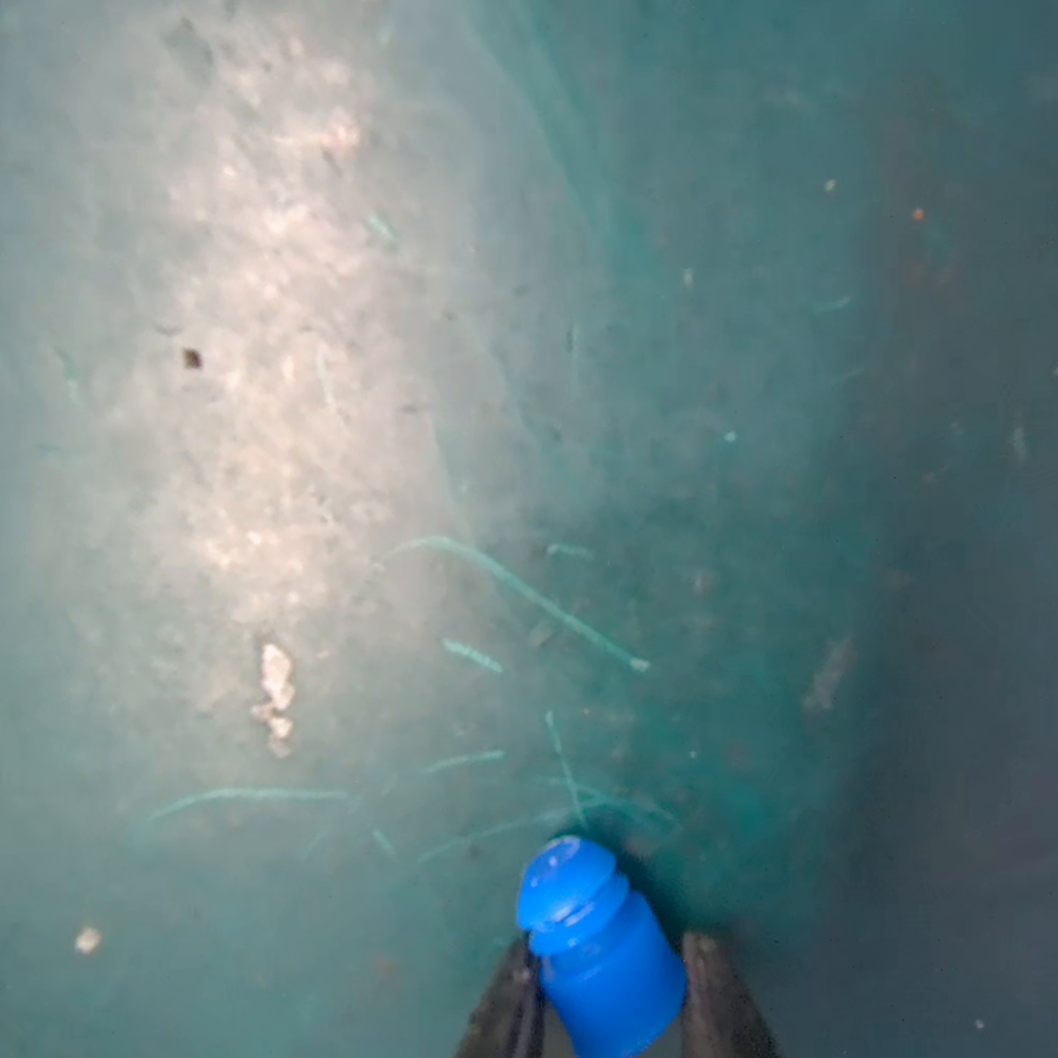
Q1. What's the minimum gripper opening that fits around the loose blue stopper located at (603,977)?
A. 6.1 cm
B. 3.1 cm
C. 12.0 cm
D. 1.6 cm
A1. D. 1.6 cm

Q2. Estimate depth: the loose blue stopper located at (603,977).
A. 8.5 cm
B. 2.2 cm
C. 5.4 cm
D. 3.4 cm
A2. A. 8.5 cm

